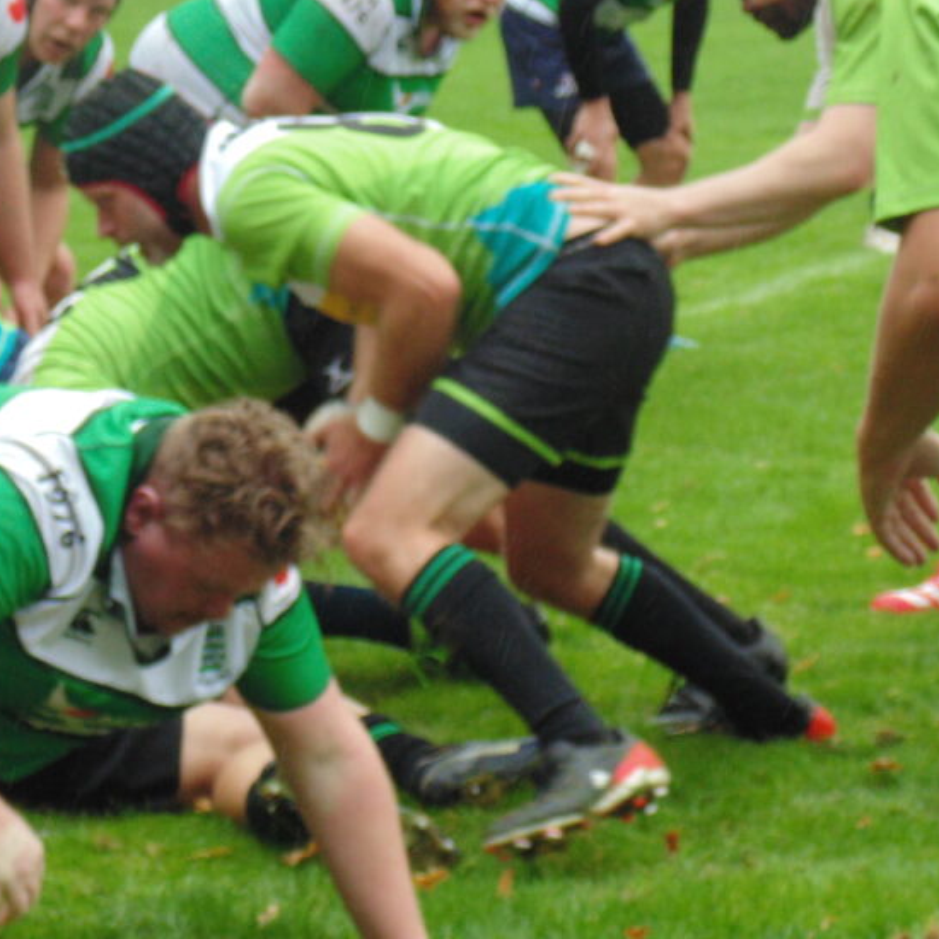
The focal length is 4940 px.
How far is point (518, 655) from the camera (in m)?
6.787
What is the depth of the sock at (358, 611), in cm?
770.0
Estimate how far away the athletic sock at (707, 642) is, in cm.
725.0
